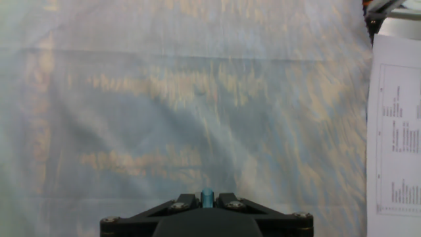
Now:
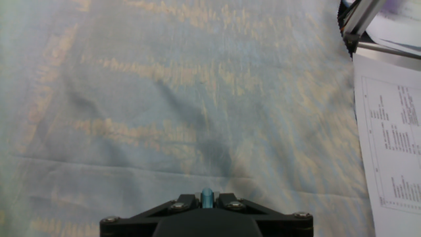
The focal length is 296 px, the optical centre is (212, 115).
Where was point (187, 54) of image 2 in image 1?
[182, 57]
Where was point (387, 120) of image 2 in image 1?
[400, 116]
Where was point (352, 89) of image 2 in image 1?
[367, 83]
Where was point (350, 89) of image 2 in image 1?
[365, 84]
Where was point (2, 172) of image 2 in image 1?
[29, 215]
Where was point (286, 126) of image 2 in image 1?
[291, 136]
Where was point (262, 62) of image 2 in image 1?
[268, 57]
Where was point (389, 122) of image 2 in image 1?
[401, 119]
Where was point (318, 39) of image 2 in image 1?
[335, 13]
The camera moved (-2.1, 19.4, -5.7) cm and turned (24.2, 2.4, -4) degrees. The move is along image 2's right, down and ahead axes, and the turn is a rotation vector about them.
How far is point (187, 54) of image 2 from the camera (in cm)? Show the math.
Match in image 1: (182, 57)
Lens distortion: small
Corrected for the turn = (182, 57) rotated by (-24.2, -2.4, 4) degrees = (169, 181)
Shift in y = 181 − 54 = 127 px
Pixels from centre = 181 − 115 = 66 px
Depth = (focal length × move down − pixels from centre × move ahead) / shift = (296 × 19.4 − 66 × (-5.7)) / 127 = (5742.4 − (-376.2)) / 127 = 6118.6 / 127 = 48.2 cm
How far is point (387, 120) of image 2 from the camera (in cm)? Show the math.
Match in image 1: (400, 116)
Lens distortion: small
Corrected for the turn = (400, 116) rotated by (-24.2, -2.4, 4) degrees = (397, 262)
Shift in y = 262 − 120 = 142 px
Pixels from centre = 262 − 115 = 147 px
Depth = (focal length × move down − pixels from centre × move ahead) / shift = (296 × 19.4 − 147 × (-5.7)) / 142 = (5742.4 − (-837.9)) / 142 = 6580.3 / 142 = 46.3 cm
